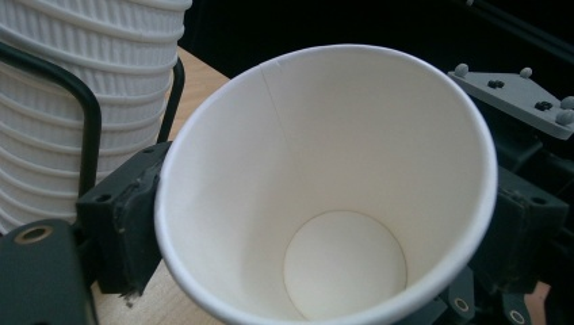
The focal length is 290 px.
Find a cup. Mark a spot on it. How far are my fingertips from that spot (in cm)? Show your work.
Where the fingertips would meet: at (313, 167), depth ≈ 11.2 cm
Cup: at (332, 188), depth ≈ 12.1 cm
Ahead = object depth - fingertip depth = 12.1 - 11.2 = 0.9 cm
Right of the fingertips ≈ 0.9 cm
Down from the fingertips ≈ 0.9 cm
Straight-line distance = √(ahead² + right² + down²) = √(0.9² + 0.9² + 0.9²) = 1.6 cm
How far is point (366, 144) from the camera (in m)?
0.102
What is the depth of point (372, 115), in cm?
9.5
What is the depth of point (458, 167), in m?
0.073
